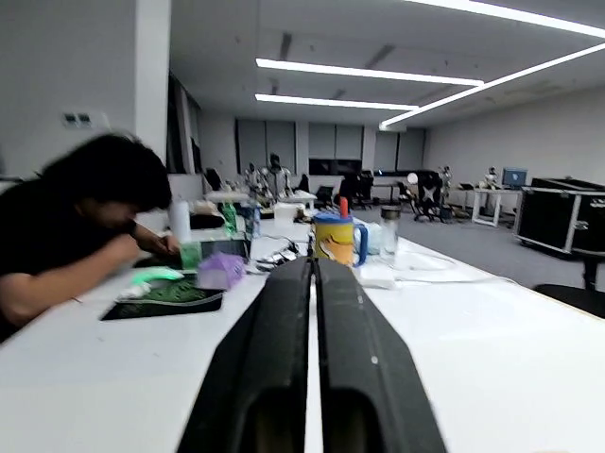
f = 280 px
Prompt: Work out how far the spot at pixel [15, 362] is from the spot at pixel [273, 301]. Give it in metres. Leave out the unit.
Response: 0.59

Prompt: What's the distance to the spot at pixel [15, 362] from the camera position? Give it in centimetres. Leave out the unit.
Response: 43

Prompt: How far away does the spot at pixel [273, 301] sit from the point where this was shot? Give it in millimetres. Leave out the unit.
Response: 71

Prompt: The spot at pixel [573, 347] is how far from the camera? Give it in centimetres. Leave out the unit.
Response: 48

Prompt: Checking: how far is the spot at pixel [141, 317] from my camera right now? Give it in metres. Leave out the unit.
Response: 0.58

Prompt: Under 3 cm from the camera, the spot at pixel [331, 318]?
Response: Nope.

